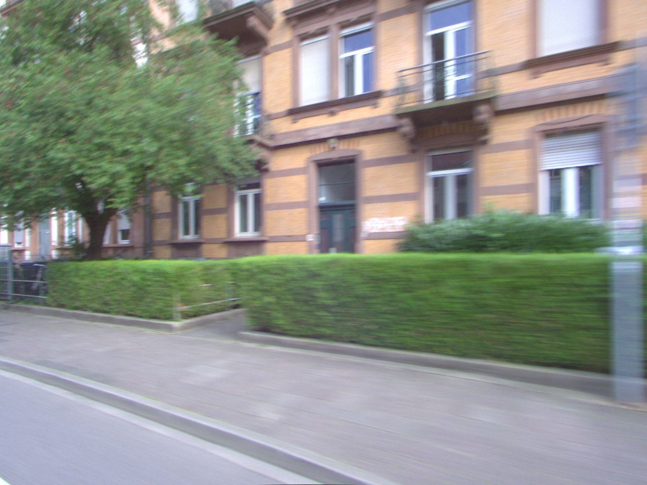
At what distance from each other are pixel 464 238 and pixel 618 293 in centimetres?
438

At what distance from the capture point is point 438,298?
15.2 feet

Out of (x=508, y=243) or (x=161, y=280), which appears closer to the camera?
(x=161, y=280)

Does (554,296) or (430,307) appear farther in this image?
(430,307)

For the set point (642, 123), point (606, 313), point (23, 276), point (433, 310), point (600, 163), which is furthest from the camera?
point (23, 276)

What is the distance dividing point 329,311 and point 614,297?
10.0ft

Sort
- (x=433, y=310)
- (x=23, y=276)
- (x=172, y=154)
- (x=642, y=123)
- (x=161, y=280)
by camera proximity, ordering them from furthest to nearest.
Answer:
(x=23, y=276) → (x=172, y=154) → (x=161, y=280) → (x=433, y=310) → (x=642, y=123)

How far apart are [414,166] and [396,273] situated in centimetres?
618

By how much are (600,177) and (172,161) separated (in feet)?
29.7

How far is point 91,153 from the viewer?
7.33m

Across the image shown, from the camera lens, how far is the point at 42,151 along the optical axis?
7.04m

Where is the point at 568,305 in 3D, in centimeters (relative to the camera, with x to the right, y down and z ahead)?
(241, 60, 401)

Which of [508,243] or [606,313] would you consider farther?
[508,243]

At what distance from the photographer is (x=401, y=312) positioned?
4.83 m

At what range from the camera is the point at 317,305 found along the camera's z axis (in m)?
5.39

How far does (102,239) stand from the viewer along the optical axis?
10359 millimetres

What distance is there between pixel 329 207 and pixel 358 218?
1025 millimetres

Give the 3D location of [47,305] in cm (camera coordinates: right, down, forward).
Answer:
(-703, 155, 979)

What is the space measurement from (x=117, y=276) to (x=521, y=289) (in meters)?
7.07

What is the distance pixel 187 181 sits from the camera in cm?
838

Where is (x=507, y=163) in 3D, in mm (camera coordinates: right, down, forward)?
(4276, -1772, 9470)

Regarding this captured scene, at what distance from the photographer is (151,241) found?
566 inches

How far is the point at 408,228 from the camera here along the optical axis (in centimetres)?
969
